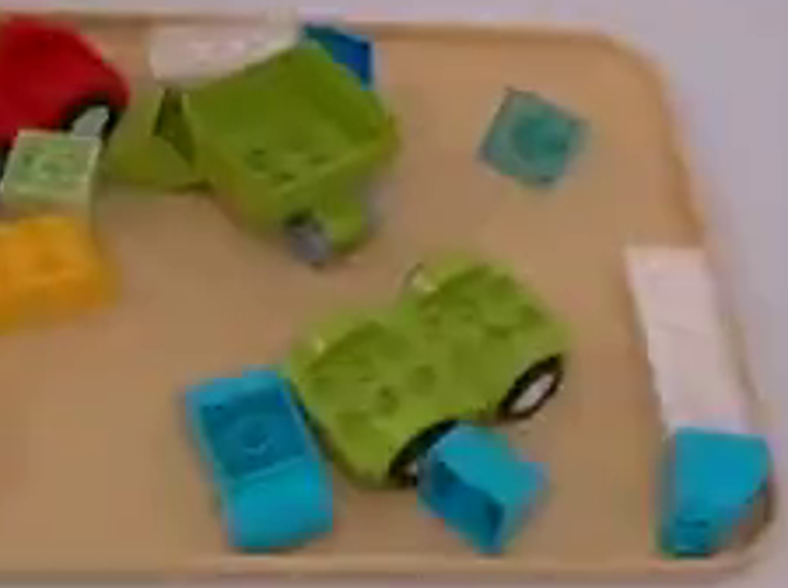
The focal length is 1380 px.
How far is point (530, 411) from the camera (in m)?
0.48
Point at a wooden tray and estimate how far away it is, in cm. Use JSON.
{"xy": [89, 474], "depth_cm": 45.1}
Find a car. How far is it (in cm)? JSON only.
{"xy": [464, 351], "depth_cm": 47.4}
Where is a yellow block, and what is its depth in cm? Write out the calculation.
Location: (33, 267)
Endpoints: (6, 222), (30, 320)
Span in the image = sqrt((30 - 6)**2 + (320 - 222)**2) = 101 px
True span ~ 3.7 cm
Distance from the camera = focal length * true span / span in the image = 1380 * 3.7 / 101 = 50.6 cm
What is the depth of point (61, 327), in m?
0.49
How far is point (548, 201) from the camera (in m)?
0.56
